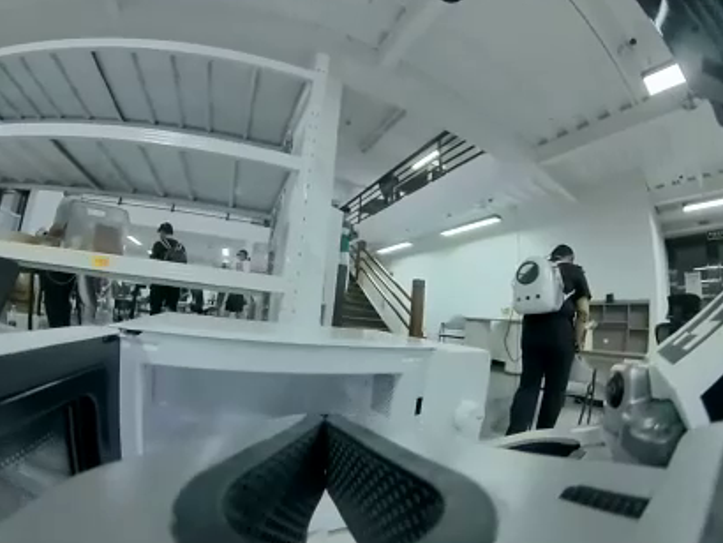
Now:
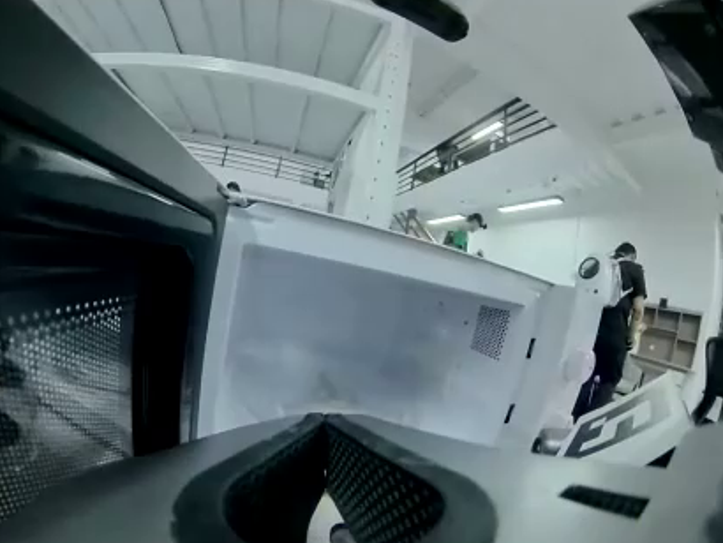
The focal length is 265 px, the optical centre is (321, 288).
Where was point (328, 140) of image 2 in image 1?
[263, 194]
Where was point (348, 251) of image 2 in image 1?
[223, 360]
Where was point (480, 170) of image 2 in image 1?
[420, 199]
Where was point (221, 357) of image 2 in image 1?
[139, 447]
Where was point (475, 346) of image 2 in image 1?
[373, 405]
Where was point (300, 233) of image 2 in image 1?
[183, 351]
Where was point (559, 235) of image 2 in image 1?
[502, 249]
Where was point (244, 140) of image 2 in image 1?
[183, 197]
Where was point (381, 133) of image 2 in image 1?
[305, 191]
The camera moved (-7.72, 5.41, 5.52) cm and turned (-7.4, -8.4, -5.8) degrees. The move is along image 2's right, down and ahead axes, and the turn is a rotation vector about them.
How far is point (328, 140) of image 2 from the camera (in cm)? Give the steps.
Same point in image 1: (263, 194)
Lens distortion: too large to triangulate
Estimated depth: about 104.9 cm
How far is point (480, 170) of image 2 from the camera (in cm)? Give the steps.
Same point in image 1: (420, 199)
Lens distortion: too large to triangulate
Estimated depth: about 345.4 cm
